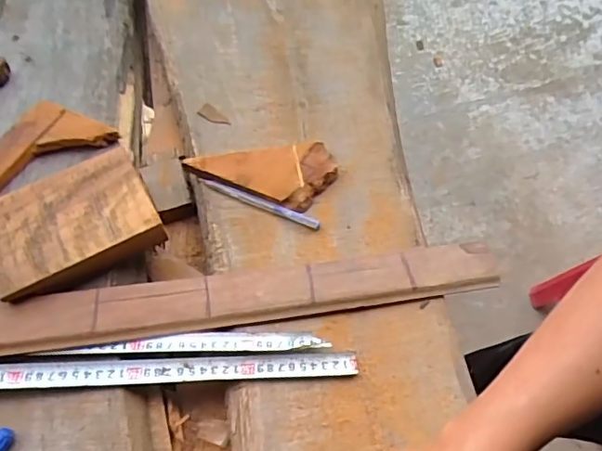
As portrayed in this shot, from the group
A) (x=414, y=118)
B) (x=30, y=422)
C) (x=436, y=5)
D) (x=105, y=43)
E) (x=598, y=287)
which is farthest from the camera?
(x=436, y=5)

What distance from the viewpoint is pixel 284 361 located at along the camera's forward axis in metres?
0.48

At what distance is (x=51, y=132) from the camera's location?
573mm

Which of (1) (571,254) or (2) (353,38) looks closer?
(2) (353,38)

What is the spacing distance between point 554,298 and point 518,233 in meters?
0.19

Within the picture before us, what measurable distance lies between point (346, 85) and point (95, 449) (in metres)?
0.47

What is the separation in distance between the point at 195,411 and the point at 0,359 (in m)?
0.18

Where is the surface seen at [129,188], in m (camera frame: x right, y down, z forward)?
(-0.165, -0.035, 0.511)

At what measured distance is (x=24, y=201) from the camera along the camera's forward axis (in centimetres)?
50.5

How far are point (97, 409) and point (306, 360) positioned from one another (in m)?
0.18

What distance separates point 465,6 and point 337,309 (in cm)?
140.2

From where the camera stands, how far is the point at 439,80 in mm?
1491

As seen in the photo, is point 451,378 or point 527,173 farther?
point 527,173

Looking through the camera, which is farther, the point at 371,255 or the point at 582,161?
the point at 582,161

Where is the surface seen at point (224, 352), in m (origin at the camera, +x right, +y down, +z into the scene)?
(-0.069, 0.113, 0.474)

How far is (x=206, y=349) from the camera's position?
47.8 cm

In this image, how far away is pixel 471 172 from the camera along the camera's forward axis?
4.464 feet

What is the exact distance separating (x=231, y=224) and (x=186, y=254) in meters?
0.07

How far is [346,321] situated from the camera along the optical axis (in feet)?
1.66

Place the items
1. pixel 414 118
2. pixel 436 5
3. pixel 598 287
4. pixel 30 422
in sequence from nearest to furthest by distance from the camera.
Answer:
pixel 598 287 → pixel 30 422 → pixel 414 118 → pixel 436 5

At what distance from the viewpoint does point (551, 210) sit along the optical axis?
133.3cm

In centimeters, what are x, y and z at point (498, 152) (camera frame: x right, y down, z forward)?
(52.1, -19.2, 139.8)

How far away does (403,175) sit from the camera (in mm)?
590
